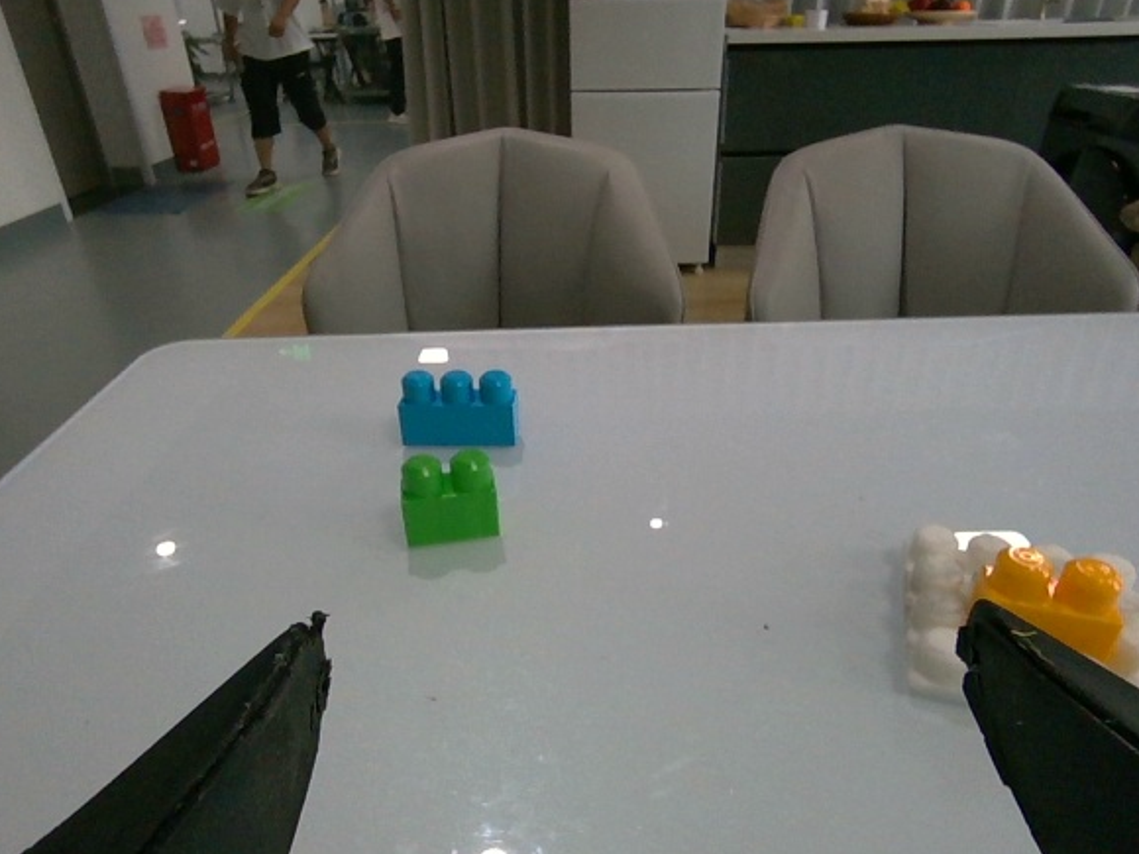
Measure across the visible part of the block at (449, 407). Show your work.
Physical size: about 9.6 cm
Edges: (399, 407), (517, 407)
Apparent size = 517 - 399 = 118 px
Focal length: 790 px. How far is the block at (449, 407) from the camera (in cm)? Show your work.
Distance = focal length * physical size / apparent size = 790 * 9.6 / 118 = 64.3 cm
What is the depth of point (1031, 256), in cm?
103.3
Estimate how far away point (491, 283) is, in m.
1.10
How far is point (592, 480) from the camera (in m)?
0.61
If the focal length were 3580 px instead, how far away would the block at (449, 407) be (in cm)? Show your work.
Distance = focal length * physical size / apparent size = 3580 * 9.6 / 118 = 291.3 cm
